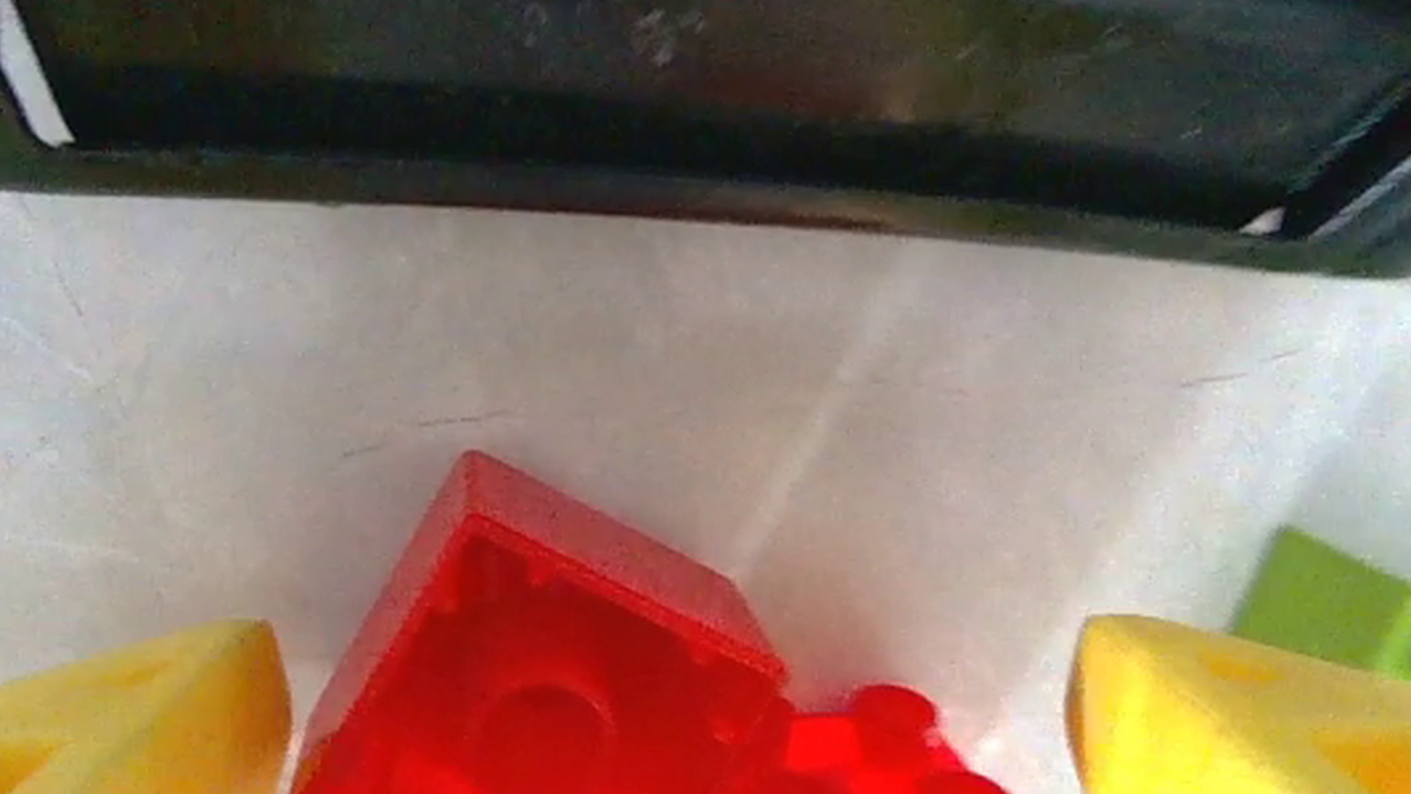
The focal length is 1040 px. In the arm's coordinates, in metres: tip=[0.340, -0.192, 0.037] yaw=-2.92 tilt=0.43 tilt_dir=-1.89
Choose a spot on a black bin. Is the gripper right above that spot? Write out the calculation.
Black bin: at (631, 14)
Where the gripper would land: (676, 674)
Offset right in the image: about -0.008 m
Offset up in the image: about 0.054 m
Image right, in the arm's axes = (cos(yaw), sin(yaw)) = (cos(-2.92), sin(-2.92)) = (-0.976, -0.220)
Image up, in the arm's axes = (-sin(yaw), cos(yaw)) = (0.220, -0.976)
Move = offset right * image right + offset up * image up = -0.008 * (-0.976, -0.220) + 0.054 * (0.220, -0.976) = (0.020, -0.051) m
Goal = tip + move = (0.340, -0.192) + (0.020, -0.051) = (0.360, -0.243) m
Length of the move = sqrt(0.020^2 + (-0.051)^2) = 0.055 m
Lined up (within 0.02 m)? 0.055 >= 0.02, so no
